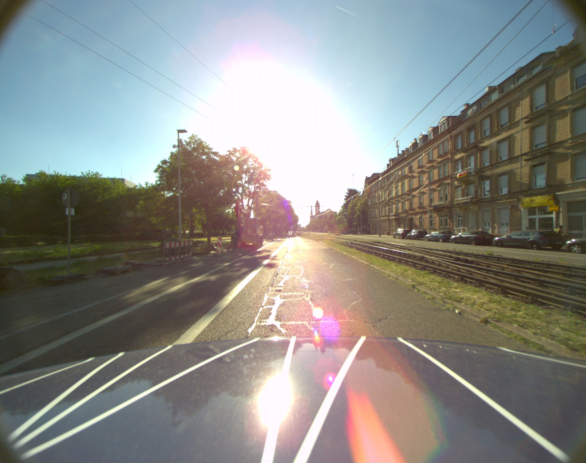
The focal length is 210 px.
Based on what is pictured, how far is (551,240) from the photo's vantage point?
14.6 metres

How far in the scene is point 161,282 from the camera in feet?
23.8

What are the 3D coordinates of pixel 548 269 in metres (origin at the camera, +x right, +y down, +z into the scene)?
(9.48, 1.33, 7.69)

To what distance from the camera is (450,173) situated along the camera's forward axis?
2979cm

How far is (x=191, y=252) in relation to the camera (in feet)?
39.8

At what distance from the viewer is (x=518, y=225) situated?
2070 cm

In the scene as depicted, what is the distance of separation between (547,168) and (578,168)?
190 cm

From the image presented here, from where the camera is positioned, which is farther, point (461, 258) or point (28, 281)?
point (461, 258)

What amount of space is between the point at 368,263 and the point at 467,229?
2656cm

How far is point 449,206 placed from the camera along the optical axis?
97.6 feet

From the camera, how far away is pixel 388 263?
9200mm

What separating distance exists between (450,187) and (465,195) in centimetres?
309

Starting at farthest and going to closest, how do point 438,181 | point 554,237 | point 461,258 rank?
point 438,181 > point 554,237 > point 461,258

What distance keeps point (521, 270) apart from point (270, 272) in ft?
30.1

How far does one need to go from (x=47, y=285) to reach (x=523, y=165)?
111 feet

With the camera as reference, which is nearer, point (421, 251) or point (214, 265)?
point (214, 265)

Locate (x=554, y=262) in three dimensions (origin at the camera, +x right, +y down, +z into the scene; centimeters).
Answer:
(1092, 121, 864)

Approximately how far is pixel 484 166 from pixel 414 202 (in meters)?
15.1

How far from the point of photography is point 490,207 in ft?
77.7

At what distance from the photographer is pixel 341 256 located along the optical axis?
12.4 meters

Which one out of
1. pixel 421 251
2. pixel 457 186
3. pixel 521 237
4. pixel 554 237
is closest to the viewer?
pixel 421 251

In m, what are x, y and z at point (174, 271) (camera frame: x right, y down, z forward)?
(-5.30, 1.68, 9.10)

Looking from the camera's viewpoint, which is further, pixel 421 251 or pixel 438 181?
pixel 438 181
